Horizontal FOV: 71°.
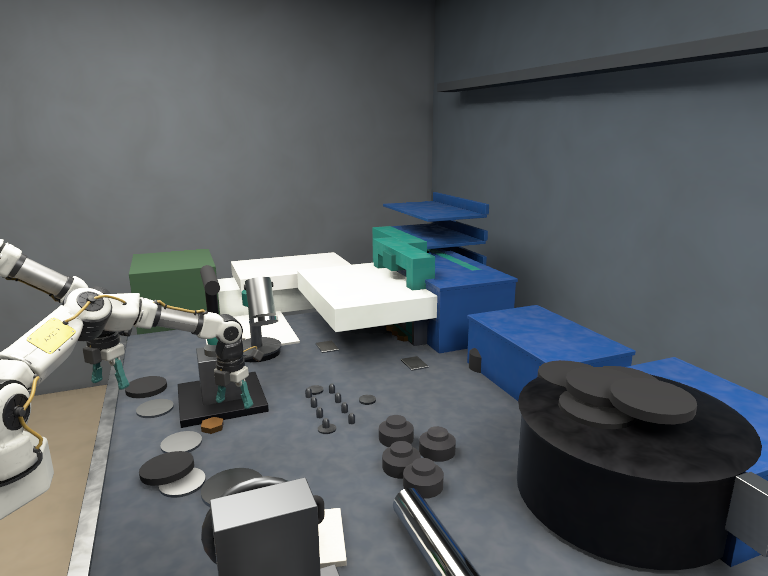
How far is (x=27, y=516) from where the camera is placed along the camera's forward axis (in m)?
2.37

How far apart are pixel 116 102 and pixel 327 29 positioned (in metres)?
1.39

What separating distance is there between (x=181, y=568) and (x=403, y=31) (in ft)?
11.63

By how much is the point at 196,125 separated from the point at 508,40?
1.94 meters

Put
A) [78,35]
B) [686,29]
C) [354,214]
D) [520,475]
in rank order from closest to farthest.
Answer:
[520,475] → [686,29] → [78,35] → [354,214]

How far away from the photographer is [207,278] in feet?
5.19

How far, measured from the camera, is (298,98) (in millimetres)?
3569

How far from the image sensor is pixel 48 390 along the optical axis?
3.47 meters

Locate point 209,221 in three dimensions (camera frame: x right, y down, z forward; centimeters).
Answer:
(-115.2, -43.9, 356.5)

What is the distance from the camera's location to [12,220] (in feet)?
10.36

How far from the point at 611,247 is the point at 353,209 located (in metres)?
1.95

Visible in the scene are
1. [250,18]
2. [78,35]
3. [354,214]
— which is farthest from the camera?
[354,214]

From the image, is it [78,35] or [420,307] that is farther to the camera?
[78,35]

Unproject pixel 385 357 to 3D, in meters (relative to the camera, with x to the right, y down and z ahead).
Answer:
(0.006, 0.269, 2.086)

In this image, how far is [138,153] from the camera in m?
3.31

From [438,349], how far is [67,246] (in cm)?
249.8

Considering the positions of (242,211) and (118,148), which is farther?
(242,211)

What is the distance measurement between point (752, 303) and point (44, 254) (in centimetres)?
362.2

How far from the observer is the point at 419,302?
2055 mm

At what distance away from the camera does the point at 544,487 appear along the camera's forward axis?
46.13 inches

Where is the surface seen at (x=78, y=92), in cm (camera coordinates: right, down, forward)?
(-176.1, -112.7, 311.2)

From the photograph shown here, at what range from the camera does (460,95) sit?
355.8 cm

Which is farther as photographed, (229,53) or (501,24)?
(229,53)
